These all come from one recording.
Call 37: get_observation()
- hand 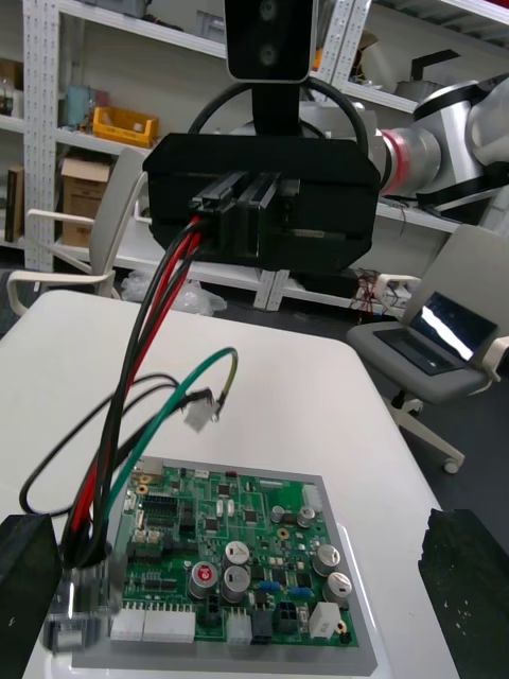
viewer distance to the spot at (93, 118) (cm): 237
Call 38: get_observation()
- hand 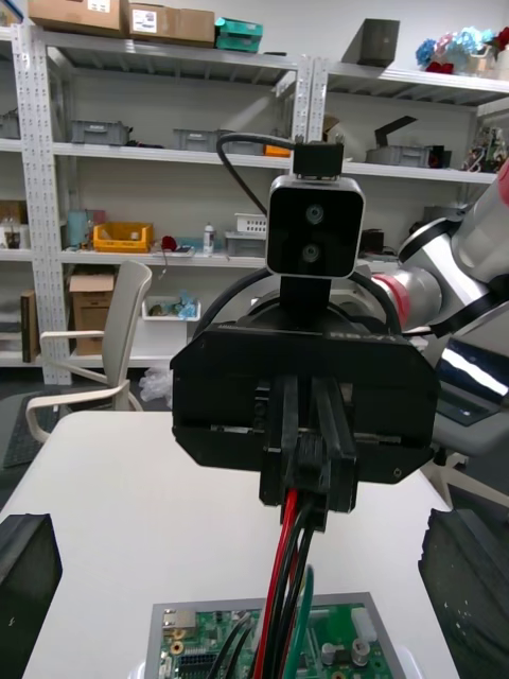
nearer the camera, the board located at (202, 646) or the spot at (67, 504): board located at (202, 646)
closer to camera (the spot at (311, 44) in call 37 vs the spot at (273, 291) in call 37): spot at (311, 44) in call 37
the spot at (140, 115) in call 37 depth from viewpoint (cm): 256
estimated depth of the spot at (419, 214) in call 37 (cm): 271
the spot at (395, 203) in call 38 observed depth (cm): 305
